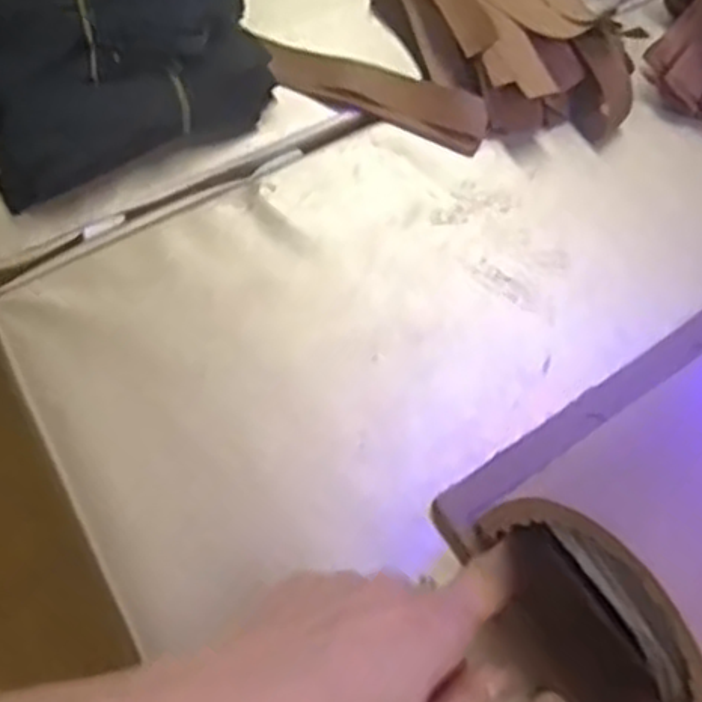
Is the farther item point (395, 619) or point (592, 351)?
point (592, 351)

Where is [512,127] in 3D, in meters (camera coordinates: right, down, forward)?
(0.082, -0.114, 0.505)

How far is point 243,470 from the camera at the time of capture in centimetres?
42.8

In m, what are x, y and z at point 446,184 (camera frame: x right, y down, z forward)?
(0.047, -0.083, 0.492)

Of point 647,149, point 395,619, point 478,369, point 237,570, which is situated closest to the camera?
point 395,619

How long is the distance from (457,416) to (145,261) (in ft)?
0.54

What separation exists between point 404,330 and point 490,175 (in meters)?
0.10

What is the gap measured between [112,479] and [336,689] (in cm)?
14.4

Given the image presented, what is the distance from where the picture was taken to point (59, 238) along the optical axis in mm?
474

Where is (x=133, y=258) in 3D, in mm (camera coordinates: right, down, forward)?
(-105, -45, 470)

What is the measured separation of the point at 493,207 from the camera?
48.9cm

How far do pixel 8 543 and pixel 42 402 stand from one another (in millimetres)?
727

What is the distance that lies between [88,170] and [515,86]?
21.5 cm

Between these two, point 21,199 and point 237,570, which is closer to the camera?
point 237,570

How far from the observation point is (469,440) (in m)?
0.44

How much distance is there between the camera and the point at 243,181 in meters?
0.49

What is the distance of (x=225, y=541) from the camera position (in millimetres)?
412

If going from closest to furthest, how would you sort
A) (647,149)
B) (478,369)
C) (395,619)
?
(395,619) → (478,369) → (647,149)

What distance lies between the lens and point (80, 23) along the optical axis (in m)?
0.47

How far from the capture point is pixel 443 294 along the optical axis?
0.47 m

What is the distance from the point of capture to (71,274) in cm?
46.4

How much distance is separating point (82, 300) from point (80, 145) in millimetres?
80
